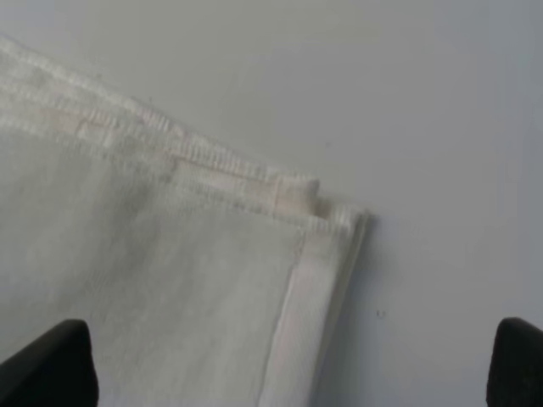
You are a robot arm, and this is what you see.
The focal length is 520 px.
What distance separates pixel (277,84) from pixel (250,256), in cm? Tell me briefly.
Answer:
About 8.5 cm.
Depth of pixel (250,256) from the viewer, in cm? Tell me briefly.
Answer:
The camera is 22.4 cm from pixel (250,256).
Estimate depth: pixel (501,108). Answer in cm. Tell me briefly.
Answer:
Somewhere near 26.8 cm.
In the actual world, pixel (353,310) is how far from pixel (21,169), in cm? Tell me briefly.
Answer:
Roughly 15.2 cm in a straight line.
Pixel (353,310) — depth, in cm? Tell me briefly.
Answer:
22.6 cm, roughly.
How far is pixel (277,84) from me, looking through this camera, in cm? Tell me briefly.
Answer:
About 24.8 cm from the camera.
